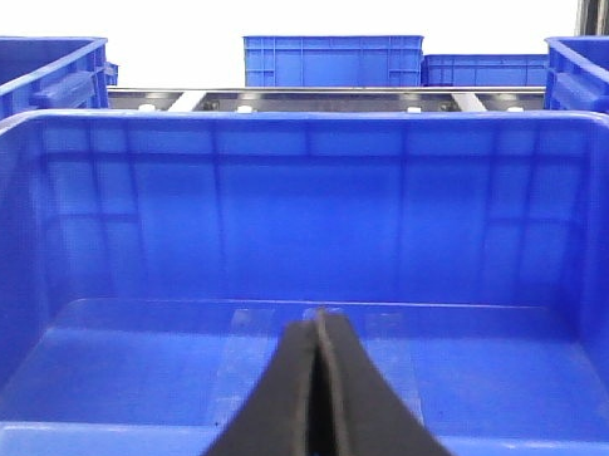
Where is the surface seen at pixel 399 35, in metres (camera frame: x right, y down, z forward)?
(0.229, -0.462, 1.467)

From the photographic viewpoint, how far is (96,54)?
720mm

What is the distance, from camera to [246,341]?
47.1cm

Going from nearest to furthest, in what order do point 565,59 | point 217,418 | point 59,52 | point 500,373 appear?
1. point 217,418
2. point 500,373
3. point 565,59
4. point 59,52

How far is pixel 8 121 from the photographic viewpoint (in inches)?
17.21

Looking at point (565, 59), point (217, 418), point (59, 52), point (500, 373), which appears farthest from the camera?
point (59, 52)

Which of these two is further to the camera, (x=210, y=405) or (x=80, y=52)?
(x=80, y=52)

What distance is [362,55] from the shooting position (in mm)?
1484

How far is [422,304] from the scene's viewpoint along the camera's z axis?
505 mm

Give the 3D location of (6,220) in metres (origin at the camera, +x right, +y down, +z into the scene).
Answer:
(-0.201, -0.005, 0.422)

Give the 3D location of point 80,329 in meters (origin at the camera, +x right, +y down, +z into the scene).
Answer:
(-0.172, 0.078, 0.485)

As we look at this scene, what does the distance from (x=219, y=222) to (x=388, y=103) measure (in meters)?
0.71

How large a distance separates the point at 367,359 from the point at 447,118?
1.201 ft

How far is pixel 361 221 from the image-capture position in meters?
0.47

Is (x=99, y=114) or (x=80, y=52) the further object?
(x=80, y=52)

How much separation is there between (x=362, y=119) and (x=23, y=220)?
9.96 inches

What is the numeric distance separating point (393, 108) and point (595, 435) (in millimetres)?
810

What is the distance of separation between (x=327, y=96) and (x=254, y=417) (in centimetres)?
107.6

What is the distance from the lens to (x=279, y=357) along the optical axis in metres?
0.10

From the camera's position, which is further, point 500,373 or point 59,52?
point 59,52

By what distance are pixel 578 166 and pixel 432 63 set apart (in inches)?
57.55

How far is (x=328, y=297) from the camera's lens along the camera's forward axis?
1.664 feet

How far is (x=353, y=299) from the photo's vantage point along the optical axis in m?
0.51
